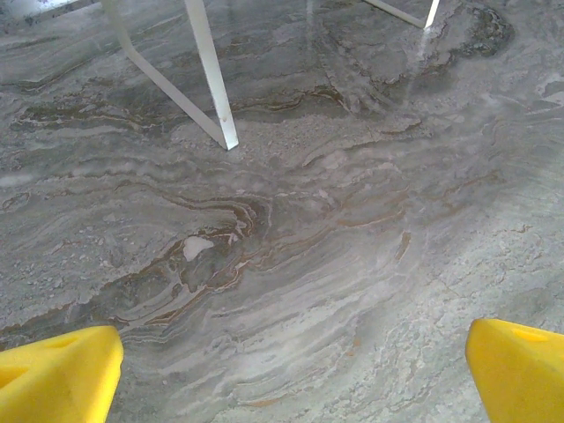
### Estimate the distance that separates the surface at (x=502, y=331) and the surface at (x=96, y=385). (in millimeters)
Approx. 97 mm.

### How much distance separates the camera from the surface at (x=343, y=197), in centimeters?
Approx. 27.0 cm.

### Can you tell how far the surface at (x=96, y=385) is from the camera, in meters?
Approx. 0.083 m.

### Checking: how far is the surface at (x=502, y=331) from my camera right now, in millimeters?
Approx. 79 mm.

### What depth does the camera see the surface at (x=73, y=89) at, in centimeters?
Approx. 35.8 cm.

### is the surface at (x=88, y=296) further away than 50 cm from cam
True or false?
False.

